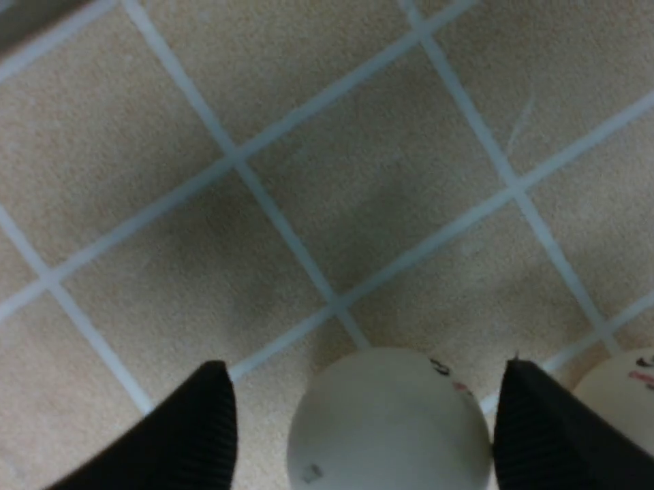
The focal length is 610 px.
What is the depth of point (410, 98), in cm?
13.3
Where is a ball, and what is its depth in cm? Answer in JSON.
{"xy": [390, 429], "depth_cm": 10.5}
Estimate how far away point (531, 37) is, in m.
0.133
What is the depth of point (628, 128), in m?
0.137
